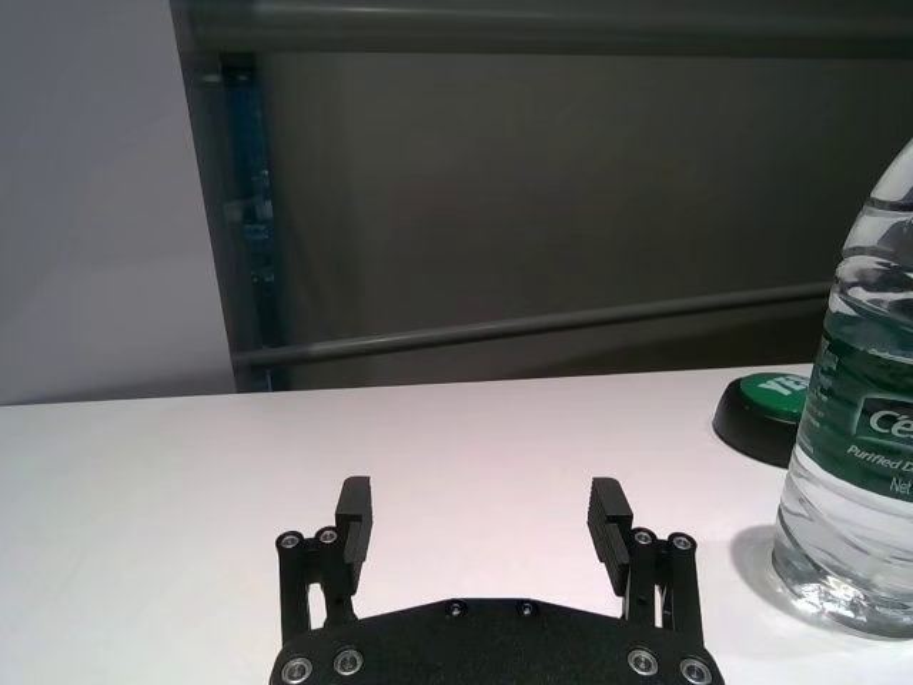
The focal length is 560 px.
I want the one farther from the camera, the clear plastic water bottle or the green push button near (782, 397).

the green push button

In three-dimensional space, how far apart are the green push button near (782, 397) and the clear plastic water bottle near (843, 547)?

~15.2 cm

